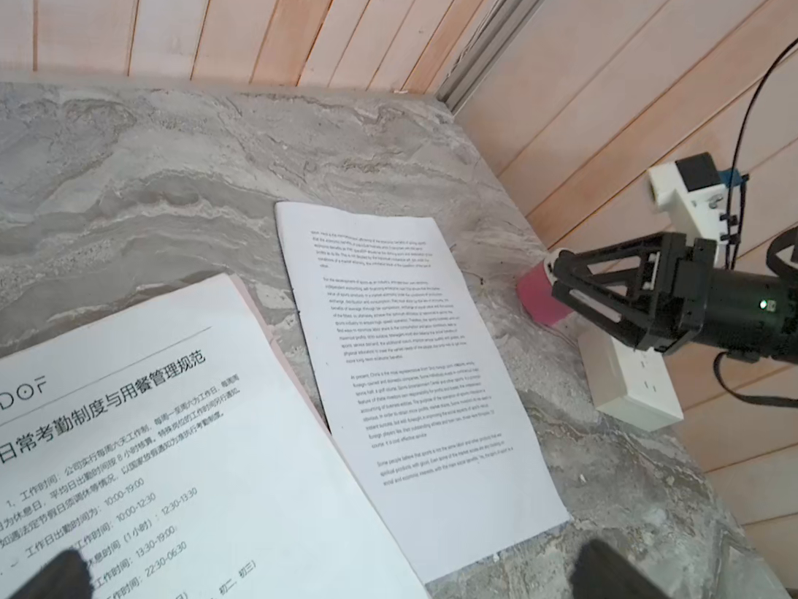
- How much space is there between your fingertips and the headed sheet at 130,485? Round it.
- 8 in
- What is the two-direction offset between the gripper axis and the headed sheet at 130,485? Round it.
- 4 in to the left and 5 in down
